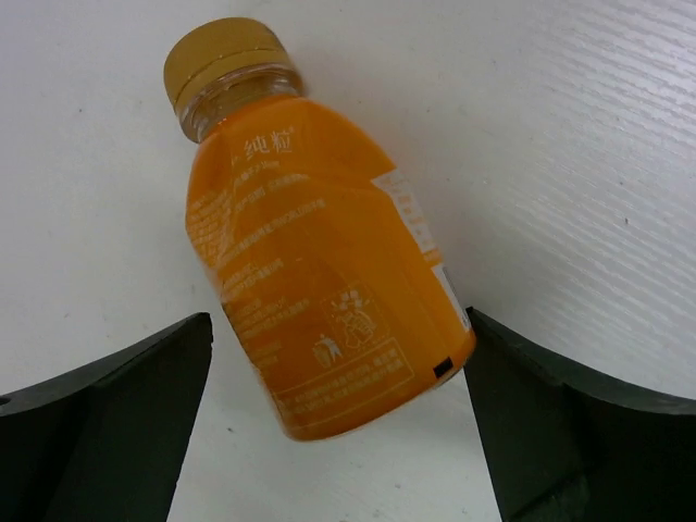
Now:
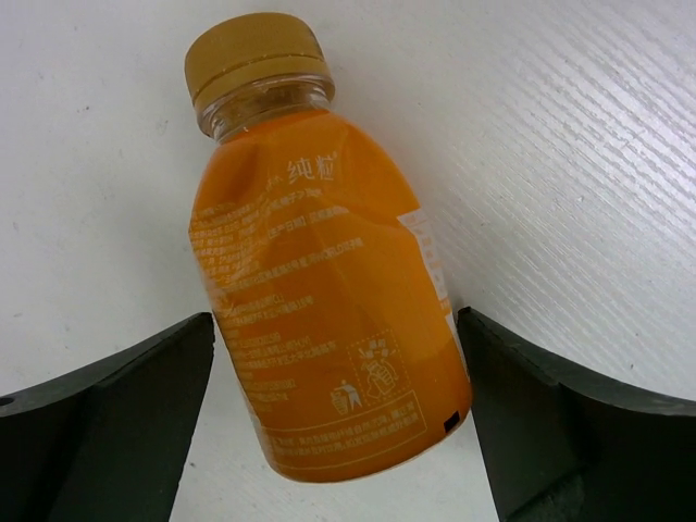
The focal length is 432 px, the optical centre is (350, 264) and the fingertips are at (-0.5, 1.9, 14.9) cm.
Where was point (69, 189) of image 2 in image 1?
[83, 196]
